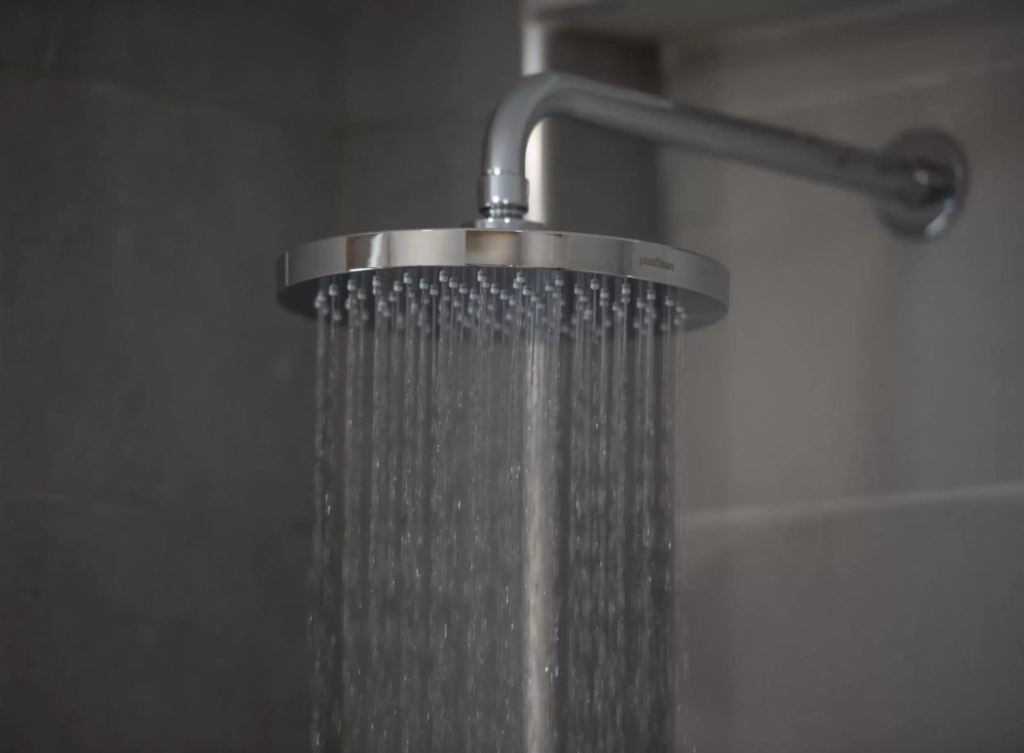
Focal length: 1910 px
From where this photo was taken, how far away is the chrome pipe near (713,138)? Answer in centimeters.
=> 98.5 centimeters
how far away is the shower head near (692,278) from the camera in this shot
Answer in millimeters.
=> 881 millimeters
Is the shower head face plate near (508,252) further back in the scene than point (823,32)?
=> no
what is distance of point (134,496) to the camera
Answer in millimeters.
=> 1251 millimeters
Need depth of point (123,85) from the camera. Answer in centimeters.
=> 127.2 centimeters
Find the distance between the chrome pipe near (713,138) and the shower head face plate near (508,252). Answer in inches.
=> 7.6 inches
